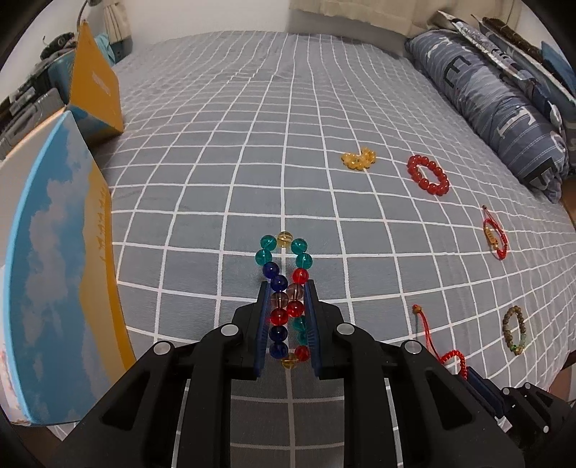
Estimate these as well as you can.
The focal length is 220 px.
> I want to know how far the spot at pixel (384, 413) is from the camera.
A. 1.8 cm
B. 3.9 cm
B. 3.9 cm
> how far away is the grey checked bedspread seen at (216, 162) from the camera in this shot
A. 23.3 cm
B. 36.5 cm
A. 23.3 cm
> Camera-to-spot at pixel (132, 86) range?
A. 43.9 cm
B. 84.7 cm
A. 43.9 cm
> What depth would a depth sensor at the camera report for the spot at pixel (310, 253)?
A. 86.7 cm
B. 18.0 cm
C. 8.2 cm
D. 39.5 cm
B. 18.0 cm
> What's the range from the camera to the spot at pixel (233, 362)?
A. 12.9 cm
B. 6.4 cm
B. 6.4 cm
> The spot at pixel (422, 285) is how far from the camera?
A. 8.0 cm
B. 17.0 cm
B. 17.0 cm
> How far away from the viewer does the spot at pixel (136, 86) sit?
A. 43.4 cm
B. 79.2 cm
A. 43.4 cm
